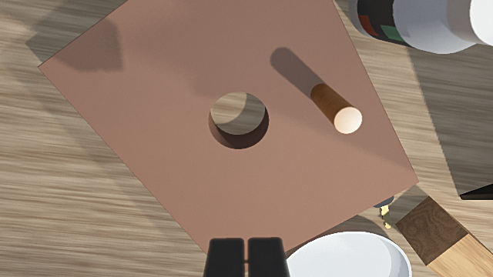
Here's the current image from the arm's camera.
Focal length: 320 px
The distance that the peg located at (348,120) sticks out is 48 millimetres.
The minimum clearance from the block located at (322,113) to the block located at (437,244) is 39 millimetres.
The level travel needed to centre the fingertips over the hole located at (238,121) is 5 millimetres.
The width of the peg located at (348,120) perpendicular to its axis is 13 millimetres.
